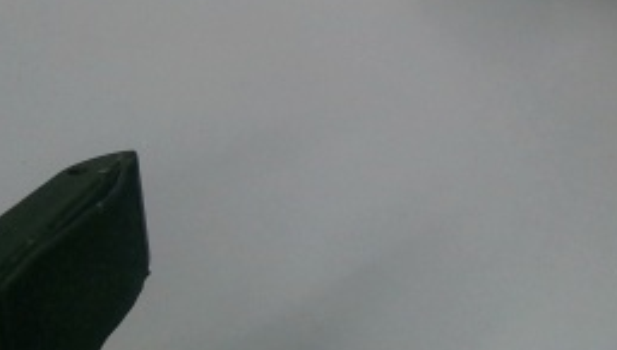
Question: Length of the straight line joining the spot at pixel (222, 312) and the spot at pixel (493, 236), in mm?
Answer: They're about 96 mm apart.

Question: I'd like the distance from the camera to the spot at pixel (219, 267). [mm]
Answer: Maybe 169 mm.

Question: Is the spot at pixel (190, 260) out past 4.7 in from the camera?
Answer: yes

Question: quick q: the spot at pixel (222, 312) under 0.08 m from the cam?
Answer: no

